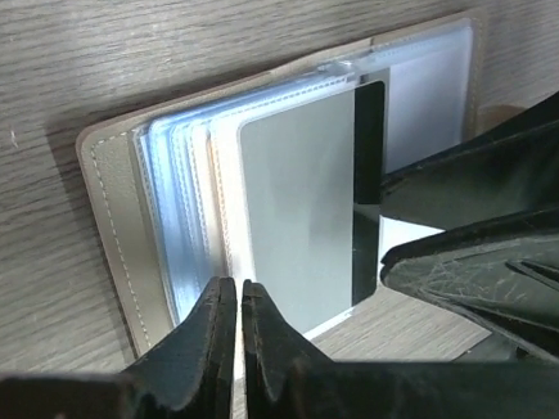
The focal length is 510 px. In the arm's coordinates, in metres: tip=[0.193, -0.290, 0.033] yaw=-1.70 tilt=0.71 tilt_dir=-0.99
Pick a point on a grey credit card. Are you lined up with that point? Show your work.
Grey credit card: pixel (296, 210)
Where the gripper would land if lowered straight down: (220, 275)
Error right in the picture ≈ 0.027 m
Error up in the picture ≈ 0.017 m
Picture right, in the arm's axes = (cos(yaw), sin(yaw)) = (cos(-1.70), sin(-1.70)) = (-0.129, -0.992)
Picture up, in the arm's axes = (-sin(yaw), cos(yaw)) = (0.992, -0.129)
Move = error right × picture right + error up × picture up = 0.027 × (-0.129, -0.992) + 0.017 × (0.992, -0.129) = (0.013, -0.029) m
Target = tip + move = (0.193, -0.290) + (0.013, -0.029) = (0.206, -0.319) m
Length of the move = √(0.013² + (-0.029)²) = 0.032 m
Lined up (within 0.02 m)? 0.032 ≥ 0.02, so no
